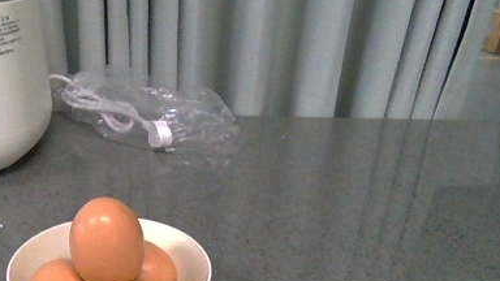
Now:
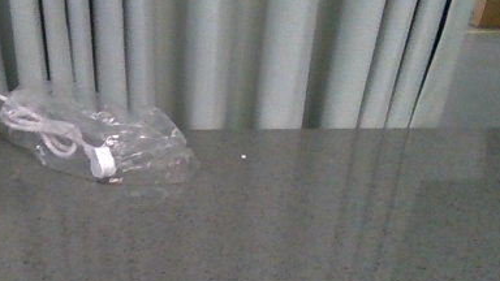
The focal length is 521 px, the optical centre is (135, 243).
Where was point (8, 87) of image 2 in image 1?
[70, 72]
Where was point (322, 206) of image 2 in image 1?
[356, 175]
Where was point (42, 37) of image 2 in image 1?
[104, 26]
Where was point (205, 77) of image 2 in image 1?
[248, 67]
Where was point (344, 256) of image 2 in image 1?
[378, 211]
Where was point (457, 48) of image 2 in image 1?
[478, 47]
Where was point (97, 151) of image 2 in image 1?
[155, 124]
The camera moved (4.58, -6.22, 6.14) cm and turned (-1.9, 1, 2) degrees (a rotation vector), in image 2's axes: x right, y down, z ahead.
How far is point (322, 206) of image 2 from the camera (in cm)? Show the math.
In image 1: (356, 175)
Lens distortion: small
With the camera's turn undone = (356, 175) rotated by (1.9, -1, -2) degrees = (344, 150)
Parallax in y = 150 - 206 = -56 px
Pixels from centre = 150 - 243 = -93 px
Depth = (focal length * move down - pixels from centre * move ahead) / parallax = (521 * (-6.22) - (-93) * 6.14) / (-56) = (-3240.62 - (-571.02)) / (-56) = -2669.6 / (-56) = 47.7 cm
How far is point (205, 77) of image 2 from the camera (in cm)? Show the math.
In image 1: (248, 67)
Lens distortion: small
With the camera's turn undone = (248, 67) rotated by (1.9, -1, -2) degrees = (233, 44)
Parallax in y = 44 - 77 = -33 px
Pixels from centre = 44 - 243 = -199 px
Depth = (focal length * move down - pixels from centre * move ahead) / parallax = (521 * (-6.22) - (-199) * 6.14) / (-33) = (-3240.62 - (-1221.86)) / (-33) = -2018.76 / (-33) = 61.2 cm
